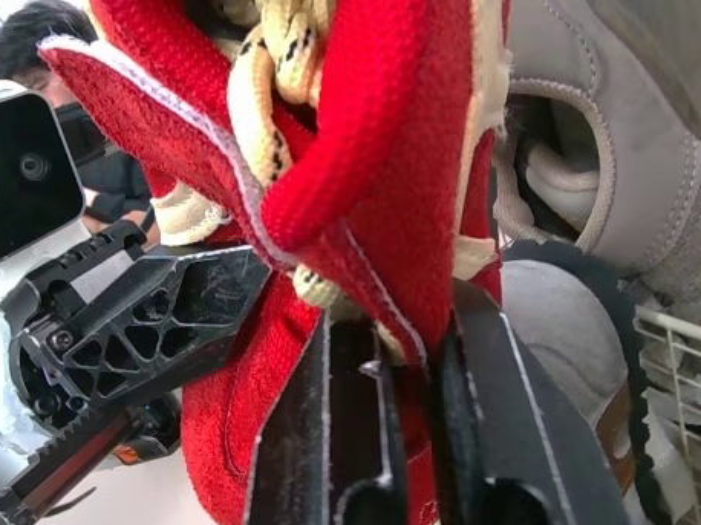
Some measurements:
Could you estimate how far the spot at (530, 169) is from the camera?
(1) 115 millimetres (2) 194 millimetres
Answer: 2
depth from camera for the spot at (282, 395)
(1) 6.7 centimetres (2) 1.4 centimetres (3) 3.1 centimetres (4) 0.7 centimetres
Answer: 1
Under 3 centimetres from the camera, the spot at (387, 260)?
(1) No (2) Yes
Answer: 1
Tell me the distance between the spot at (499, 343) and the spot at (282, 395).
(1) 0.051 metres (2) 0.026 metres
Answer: 2
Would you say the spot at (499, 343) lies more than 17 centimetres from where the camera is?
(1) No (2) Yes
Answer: 1
